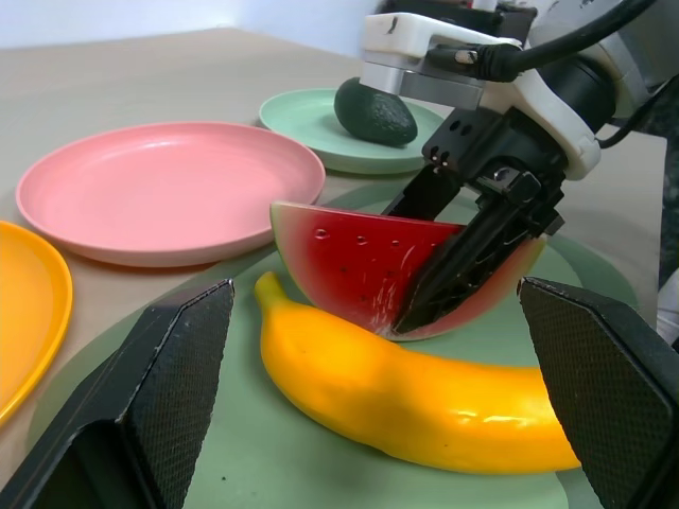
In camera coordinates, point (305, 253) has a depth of 188 mm.
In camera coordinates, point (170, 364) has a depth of 67 mm.
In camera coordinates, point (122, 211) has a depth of 278 mm.
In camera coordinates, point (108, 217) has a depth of 269 mm.
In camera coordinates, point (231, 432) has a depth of 161 mm.
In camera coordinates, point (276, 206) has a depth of 182 mm.
